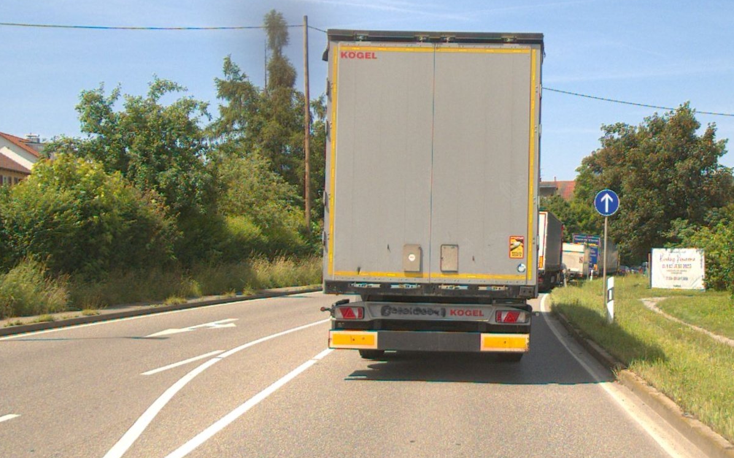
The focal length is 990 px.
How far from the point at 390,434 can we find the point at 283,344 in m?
8.09

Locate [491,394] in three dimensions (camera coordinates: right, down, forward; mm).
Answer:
(1380, 1754, 10897)

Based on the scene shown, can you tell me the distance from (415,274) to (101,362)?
15.4 ft

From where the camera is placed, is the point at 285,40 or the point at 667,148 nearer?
the point at 667,148

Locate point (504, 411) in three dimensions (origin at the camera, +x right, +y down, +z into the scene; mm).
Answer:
(1348, 1704, 9606)

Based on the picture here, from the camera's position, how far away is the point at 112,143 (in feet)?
101

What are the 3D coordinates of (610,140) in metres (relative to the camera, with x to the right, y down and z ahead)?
(14.19, -4.94, 56.83)

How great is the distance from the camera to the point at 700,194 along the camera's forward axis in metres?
47.6

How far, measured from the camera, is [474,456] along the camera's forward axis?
7.47 metres

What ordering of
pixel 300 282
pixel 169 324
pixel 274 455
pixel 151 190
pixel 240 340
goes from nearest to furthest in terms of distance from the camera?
1. pixel 274 455
2. pixel 240 340
3. pixel 169 324
4. pixel 151 190
5. pixel 300 282

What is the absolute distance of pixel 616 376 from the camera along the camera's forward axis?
12.4 meters

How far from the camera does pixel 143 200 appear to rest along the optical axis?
28449mm

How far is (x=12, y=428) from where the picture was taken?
872 cm

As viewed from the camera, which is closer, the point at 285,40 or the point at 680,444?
the point at 680,444

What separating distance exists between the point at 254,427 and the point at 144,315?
47.3ft

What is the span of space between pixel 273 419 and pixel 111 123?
2375 cm

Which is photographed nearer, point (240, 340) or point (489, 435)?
point (489, 435)

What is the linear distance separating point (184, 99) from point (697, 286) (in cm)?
2382

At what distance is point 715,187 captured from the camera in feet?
154

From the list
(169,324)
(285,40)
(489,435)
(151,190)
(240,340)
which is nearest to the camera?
(489,435)

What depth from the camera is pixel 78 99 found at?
31.6 metres

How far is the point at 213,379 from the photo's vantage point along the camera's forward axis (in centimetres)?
1194

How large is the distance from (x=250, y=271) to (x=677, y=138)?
76.8 feet
